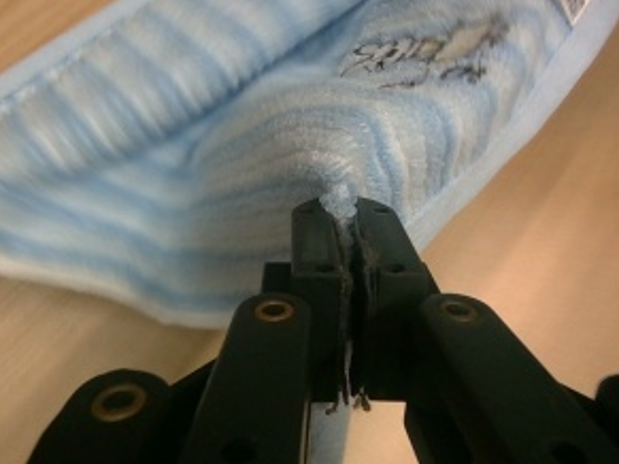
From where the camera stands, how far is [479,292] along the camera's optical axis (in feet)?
0.744

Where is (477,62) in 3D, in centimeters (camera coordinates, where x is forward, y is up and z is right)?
(15.2, 5.6, 5.5)

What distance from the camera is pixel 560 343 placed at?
224 millimetres

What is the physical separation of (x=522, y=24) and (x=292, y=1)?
4.97 inches

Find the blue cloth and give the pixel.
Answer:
[196,160]

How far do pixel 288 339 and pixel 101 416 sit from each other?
0.085 feet

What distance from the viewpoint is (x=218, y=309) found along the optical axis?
19.1 centimetres

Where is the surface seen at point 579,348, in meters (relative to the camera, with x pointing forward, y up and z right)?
(0.224, -0.055, 0.129)

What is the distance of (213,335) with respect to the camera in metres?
0.208

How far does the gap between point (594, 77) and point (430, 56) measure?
170 millimetres

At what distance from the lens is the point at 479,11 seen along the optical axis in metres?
0.163

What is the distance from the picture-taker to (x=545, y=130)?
25.8 centimetres

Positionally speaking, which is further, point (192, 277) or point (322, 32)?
point (322, 32)

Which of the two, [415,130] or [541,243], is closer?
[415,130]

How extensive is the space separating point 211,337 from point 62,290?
0.234 ft

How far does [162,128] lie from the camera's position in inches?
8.73

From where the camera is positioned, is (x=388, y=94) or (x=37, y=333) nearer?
(x=388, y=94)

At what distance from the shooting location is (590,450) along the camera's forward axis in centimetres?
5.0
